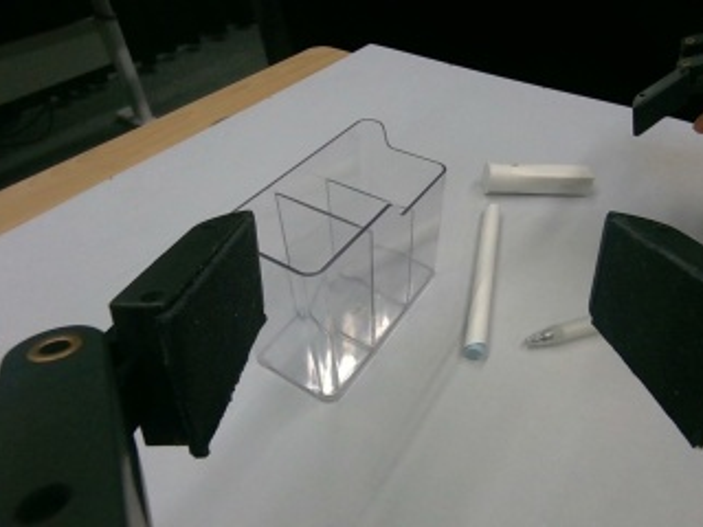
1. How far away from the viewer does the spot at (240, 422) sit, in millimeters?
265 mm.
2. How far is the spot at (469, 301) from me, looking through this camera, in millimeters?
317 mm.
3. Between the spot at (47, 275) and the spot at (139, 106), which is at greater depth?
The spot at (139, 106).
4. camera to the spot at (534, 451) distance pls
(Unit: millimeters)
240 mm.
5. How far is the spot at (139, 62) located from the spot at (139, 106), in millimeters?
624 mm.
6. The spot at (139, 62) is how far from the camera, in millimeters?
2279 mm.
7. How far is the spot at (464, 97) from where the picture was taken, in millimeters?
536 mm.
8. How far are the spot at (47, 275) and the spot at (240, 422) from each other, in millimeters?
199 mm.
